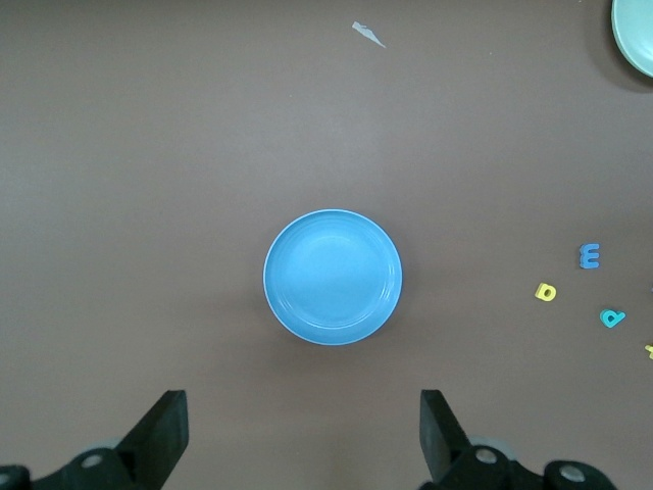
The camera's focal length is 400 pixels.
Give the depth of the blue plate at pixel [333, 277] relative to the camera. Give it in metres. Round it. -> Close to 0.58m.
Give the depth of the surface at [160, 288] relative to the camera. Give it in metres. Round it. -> Close to 0.59m.
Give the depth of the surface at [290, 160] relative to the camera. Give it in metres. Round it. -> Close to 0.57m.
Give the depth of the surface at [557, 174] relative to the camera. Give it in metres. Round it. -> Close to 0.57m.
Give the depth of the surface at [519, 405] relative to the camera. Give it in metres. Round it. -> Close to 0.61m.
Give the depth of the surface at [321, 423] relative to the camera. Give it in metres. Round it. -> Close to 0.62m.
